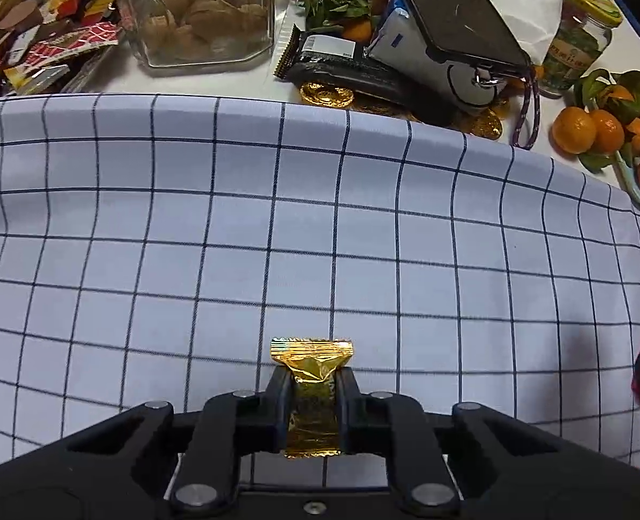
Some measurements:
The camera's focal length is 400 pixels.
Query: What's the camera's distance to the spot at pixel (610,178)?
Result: The spot at pixel (610,178) sits about 31.4 centimetres away.
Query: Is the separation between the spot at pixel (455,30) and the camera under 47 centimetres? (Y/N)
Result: Y
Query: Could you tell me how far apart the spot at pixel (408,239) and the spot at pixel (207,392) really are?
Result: roughly 16.0 centimetres
